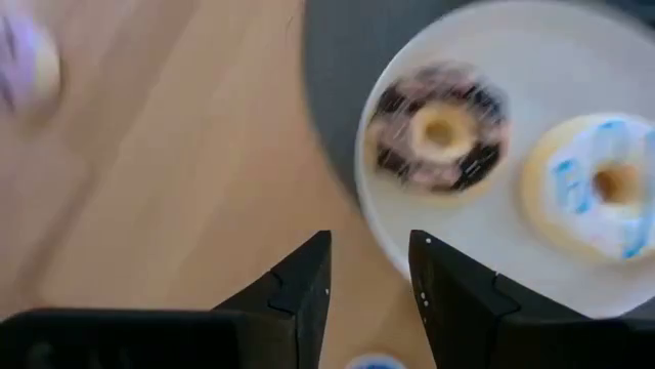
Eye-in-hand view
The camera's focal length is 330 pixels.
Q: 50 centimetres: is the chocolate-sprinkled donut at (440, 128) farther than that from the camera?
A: No
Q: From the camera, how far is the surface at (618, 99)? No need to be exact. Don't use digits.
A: Twenty centimetres
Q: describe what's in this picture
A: A black two-finger gripper is over a light wood surface, with a white plate on a dark grey mat holding a dark-iced donut and a white-iced donut with blue stripes, plus a blurry purple and cream item at upper left and part of a white and blue round object at the bottom.
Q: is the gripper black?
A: Yes, the gripper is black.
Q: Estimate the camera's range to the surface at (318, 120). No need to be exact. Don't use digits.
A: Twenty-three centimetres
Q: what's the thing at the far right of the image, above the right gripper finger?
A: It's a donut with white icing and light blue stripes.
